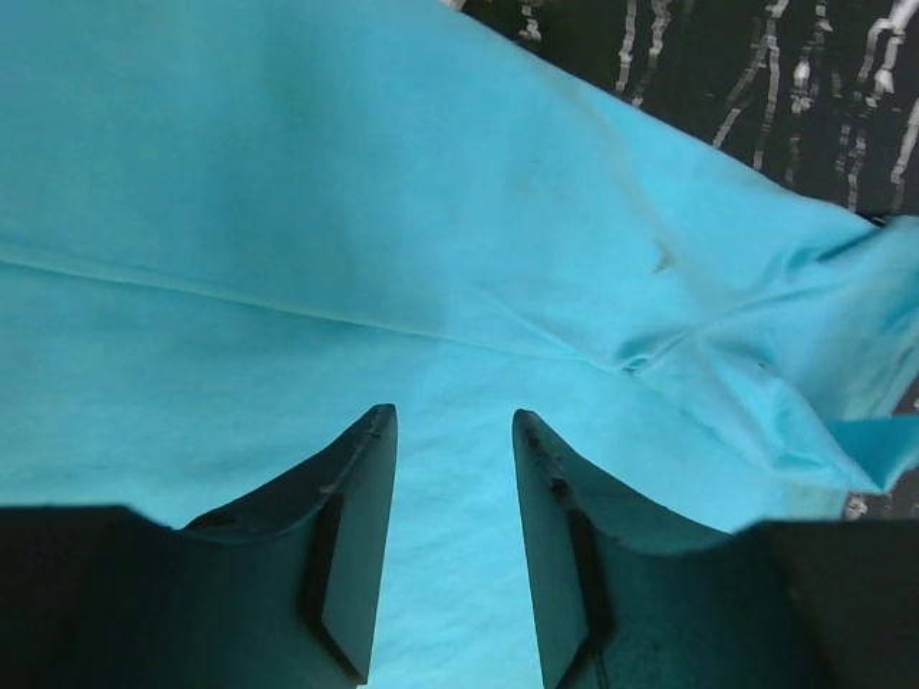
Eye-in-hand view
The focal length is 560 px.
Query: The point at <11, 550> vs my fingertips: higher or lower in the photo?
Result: lower
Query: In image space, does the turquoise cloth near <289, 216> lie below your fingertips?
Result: no
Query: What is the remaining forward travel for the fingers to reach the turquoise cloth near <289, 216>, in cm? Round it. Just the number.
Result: 4
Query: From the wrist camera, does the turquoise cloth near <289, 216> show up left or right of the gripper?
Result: left
